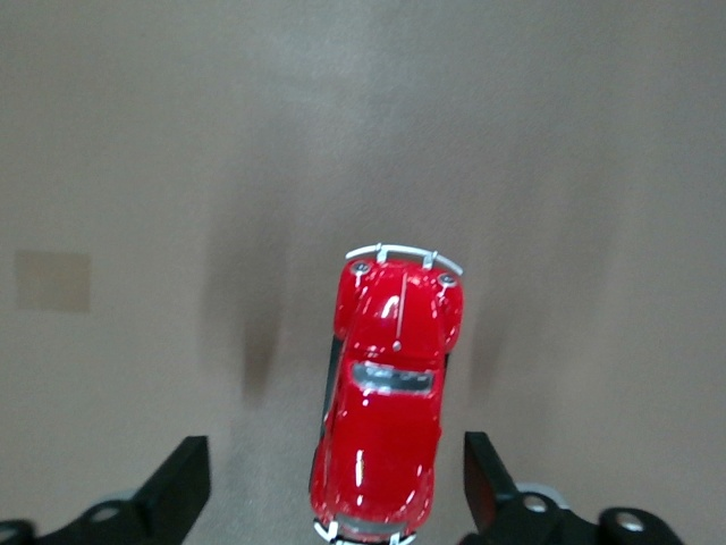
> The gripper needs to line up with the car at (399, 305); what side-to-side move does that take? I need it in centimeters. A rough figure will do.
Right by 2 centimeters.
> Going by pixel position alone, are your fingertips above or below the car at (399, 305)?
Below.
